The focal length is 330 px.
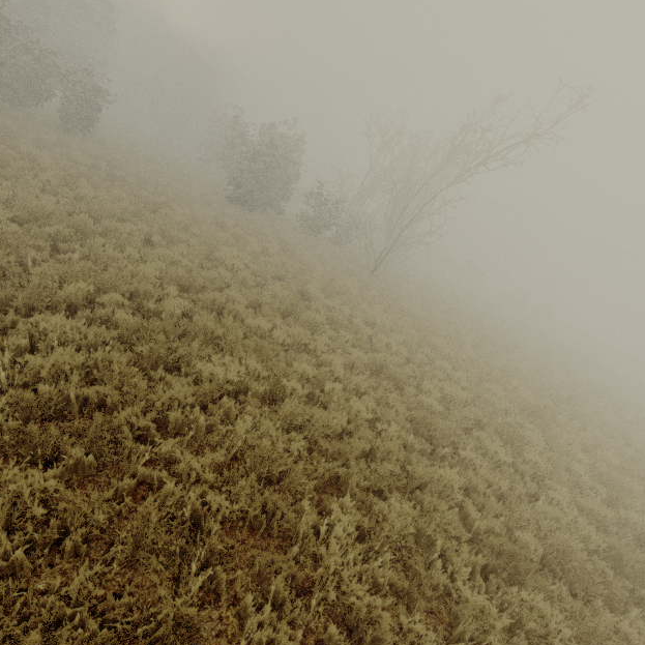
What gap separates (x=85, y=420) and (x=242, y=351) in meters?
3.20

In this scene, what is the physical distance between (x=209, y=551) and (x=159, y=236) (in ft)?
32.7

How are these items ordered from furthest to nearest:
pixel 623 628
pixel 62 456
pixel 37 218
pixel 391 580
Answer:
pixel 37 218
pixel 623 628
pixel 391 580
pixel 62 456

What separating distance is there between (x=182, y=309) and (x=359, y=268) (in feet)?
46.3

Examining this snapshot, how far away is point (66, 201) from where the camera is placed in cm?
1019

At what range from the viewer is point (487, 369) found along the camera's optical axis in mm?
12425

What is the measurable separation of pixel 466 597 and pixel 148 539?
3.58 meters

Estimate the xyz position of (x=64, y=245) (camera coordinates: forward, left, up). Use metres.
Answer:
(7.85, 6.08, 1.81)

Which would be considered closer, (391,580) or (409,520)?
(391,580)

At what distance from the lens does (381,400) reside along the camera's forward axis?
7.54 meters

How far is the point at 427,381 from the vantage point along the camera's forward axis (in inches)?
336

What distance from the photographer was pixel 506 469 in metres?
6.47

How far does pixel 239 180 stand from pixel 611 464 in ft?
74.5

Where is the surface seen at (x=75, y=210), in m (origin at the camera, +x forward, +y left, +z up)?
(9.83, 7.32, 3.32)

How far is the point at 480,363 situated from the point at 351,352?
578 cm

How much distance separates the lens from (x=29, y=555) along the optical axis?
287cm

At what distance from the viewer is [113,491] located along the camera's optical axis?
363 centimetres

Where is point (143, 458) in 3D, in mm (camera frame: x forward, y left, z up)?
(3883, 2082, -1577)

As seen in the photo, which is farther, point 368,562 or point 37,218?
point 37,218

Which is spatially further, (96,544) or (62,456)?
(62,456)

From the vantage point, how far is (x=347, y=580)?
11.2 feet

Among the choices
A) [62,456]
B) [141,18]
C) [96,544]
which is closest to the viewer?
[96,544]
